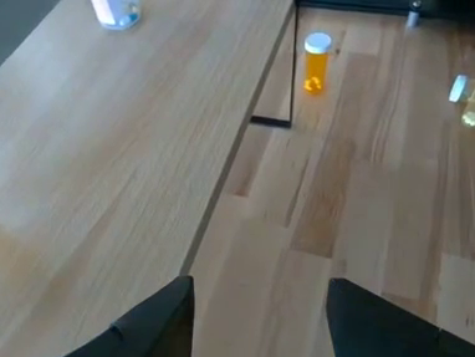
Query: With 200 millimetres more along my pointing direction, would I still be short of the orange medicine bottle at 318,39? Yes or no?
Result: Yes
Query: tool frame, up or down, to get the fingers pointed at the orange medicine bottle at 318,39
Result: Up
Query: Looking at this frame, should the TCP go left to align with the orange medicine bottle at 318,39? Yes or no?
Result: No
